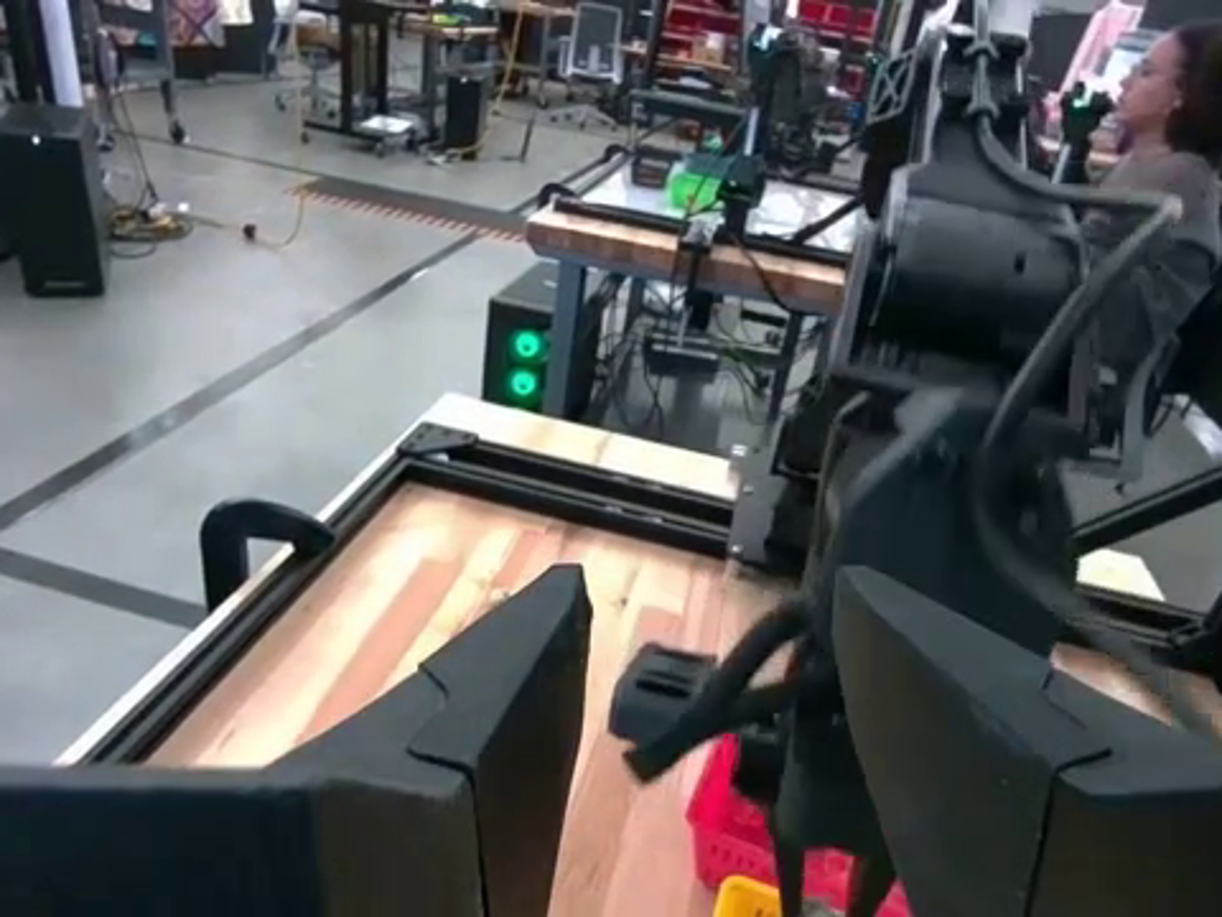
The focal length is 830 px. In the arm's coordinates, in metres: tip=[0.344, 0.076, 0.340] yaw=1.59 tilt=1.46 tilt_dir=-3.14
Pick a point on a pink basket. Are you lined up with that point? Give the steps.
Pink basket: pixel (752, 862)
Going straight down, the gripper lands: below the picture
Error right in the picture ≈ 0.083 m
Error up in the picture ≈ 0.196 m
Picture right, in the arm's axes = (cos(yaw), sin(yaw)) = (cos(1.59), sin(1.59)) = (-0.019, 1.000)
Picture up, in the arm's axes = (-sin(yaw), cos(yaw)) = (-1.000, -0.019)
Move = error right * picture right + error up * picture up = 0.083 * (-0.019, 1.000) + 0.196 * (-1.000, -0.019) = (-0.198, 0.079) m
Goal = tip + move = (0.344, 0.076) + (-0.198, 0.079) = (0.146, 0.155) m
Length of the move = sqrt((-0.198)^2 + 0.079^2) = 0.213 m
Lined up (within 0.02 m)? 0.213 >= 0.02, so no
